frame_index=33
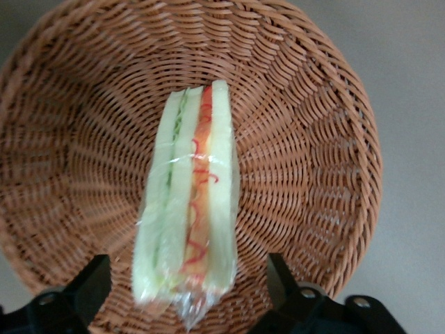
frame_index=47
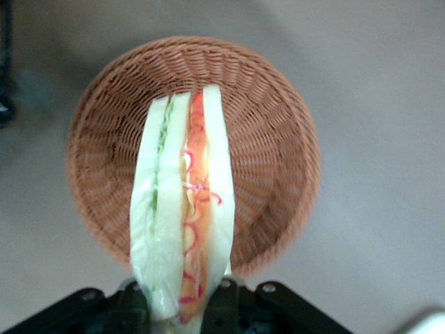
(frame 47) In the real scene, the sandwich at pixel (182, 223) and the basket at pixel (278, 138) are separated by 24.6 cm, point to point.
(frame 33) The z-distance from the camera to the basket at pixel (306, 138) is 22.9 cm.
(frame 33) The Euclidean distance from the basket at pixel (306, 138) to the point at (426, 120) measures 11.5 cm.
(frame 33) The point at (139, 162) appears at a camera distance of 23.8 cm.
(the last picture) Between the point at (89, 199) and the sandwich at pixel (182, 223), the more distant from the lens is the point at (89, 199).
